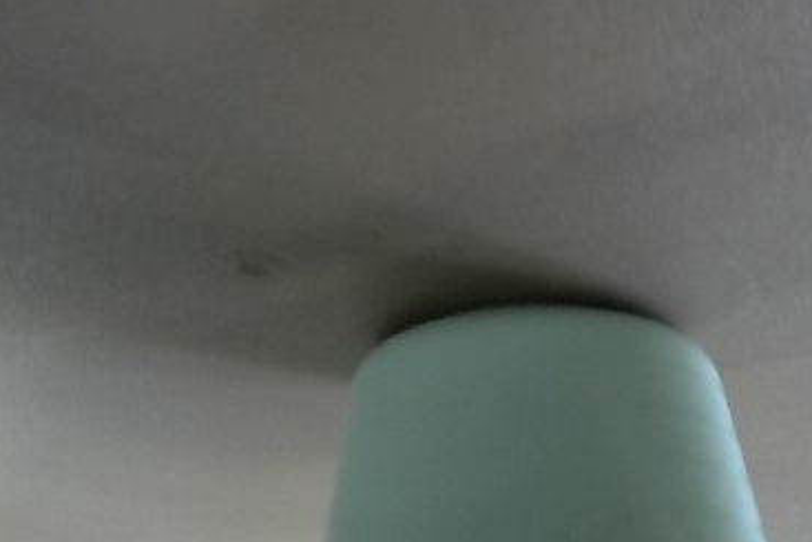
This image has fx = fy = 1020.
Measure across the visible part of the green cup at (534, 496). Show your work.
Real size ≈ 5.4 cm
Edges: (337, 496), (751, 496)
Apparent size = 751 - 337 = 414 px
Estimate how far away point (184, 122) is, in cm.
10.5
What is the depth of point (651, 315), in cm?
15.1
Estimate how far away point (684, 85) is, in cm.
9.9
